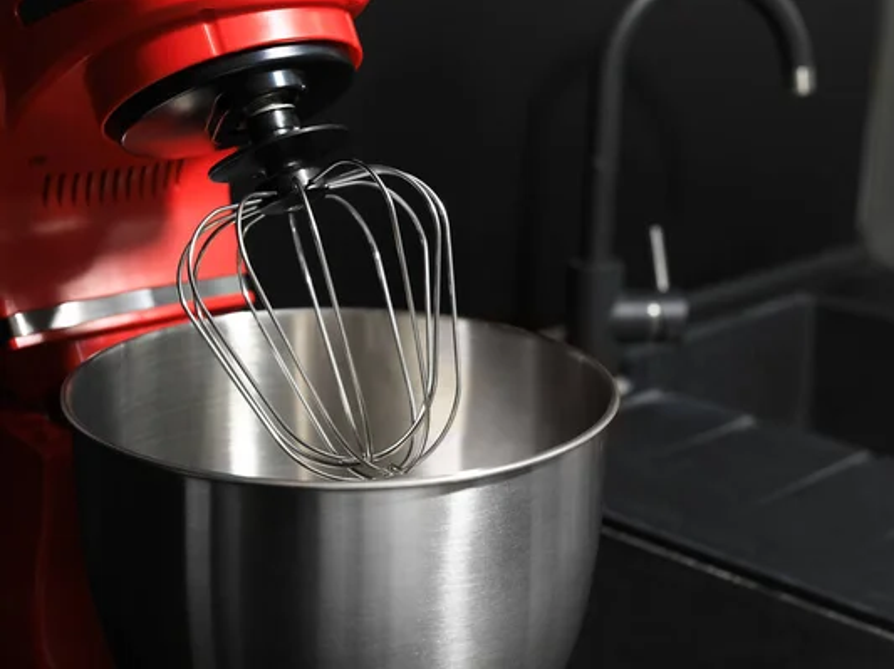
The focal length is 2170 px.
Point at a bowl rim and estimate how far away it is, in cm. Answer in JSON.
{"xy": [353, 483], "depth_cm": 82.2}
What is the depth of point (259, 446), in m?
1.037
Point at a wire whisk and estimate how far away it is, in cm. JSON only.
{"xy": [411, 326], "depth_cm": 101.8}
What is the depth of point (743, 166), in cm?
167.9
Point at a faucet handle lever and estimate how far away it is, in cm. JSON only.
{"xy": [660, 259], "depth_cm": 147.4}
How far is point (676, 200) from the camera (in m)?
1.601
